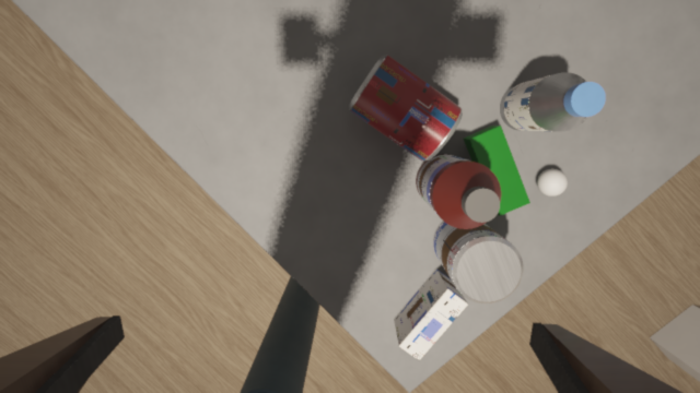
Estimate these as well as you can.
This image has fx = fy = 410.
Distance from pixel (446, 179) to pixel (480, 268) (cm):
10
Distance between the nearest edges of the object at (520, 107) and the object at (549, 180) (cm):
5
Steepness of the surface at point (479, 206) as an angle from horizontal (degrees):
0
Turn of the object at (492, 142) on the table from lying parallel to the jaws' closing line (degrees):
66
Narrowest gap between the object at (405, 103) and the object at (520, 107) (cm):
6
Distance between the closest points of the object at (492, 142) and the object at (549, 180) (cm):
2
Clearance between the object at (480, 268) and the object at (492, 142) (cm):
2
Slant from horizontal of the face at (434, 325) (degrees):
0
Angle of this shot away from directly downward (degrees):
10
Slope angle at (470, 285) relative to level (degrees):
0
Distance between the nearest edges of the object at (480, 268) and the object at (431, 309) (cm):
1
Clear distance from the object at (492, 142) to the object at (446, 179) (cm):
1
